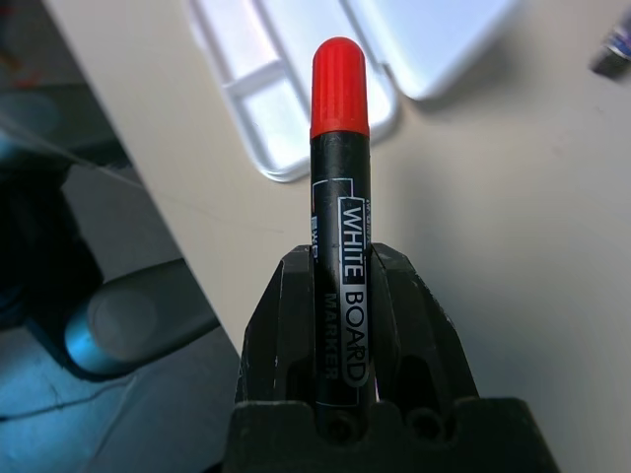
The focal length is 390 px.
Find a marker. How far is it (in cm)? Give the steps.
Pixel: (340, 152)
Opposite edges: (311, 240), (369, 239)
Span in pixels = sqrt((369 - 311)^2 + (240 - 239)^2) = 58 px
True span: about 1.7 cm
Depth = focal length * true span / span in pixels = 390 * 1.7 / 58 = 11.4 cm
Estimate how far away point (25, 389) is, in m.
1.119
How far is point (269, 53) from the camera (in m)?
0.236
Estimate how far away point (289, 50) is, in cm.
23.2
